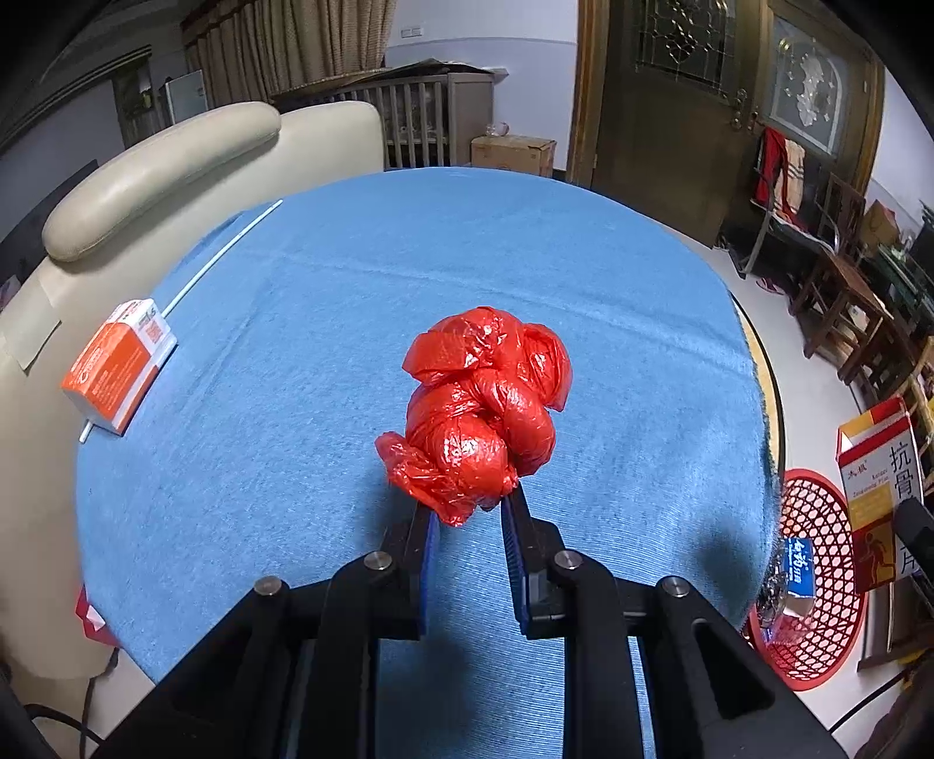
For a two-finger grasp, how wide is the crumpled red plastic bag? Reply in plain English. -> The real-world width of the crumpled red plastic bag is close to 4.6 cm.
Is the crumpled red plastic bag or the blue tablecloth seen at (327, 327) the nearer one? Reply in plain English. -> Looking at the crumpled red plastic bag and the blue tablecloth, the camera sits closer to the crumpled red plastic bag.
What is the longest dimension of the crumpled red plastic bag? Reply in plain English. -> The longest visible dimension of the crumpled red plastic bag is 6.9 cm.
Based on this photo, what's the distance between the thin white stick seen at (221, 253) and the blue tablecloth? Reply in plain English. -> The real-world distance between the thin white stick and the blue tablecloth is approximately 29.9 cm.
distance from camera to the thin white stick? Reply in plain English. -> The thin white stick has a depth from the camera of 40.8 cm.
